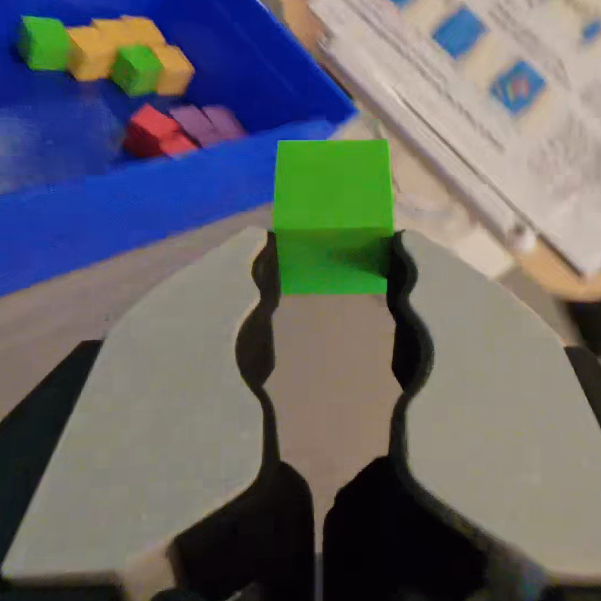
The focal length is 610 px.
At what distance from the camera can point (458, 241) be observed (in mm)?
553

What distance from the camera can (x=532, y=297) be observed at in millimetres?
562

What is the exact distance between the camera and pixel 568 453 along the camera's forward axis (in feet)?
0.248

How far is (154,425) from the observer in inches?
3.23

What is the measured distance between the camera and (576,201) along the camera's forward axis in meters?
0.399

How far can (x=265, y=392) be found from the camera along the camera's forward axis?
0.375 meters

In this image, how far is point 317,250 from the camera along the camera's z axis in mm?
129
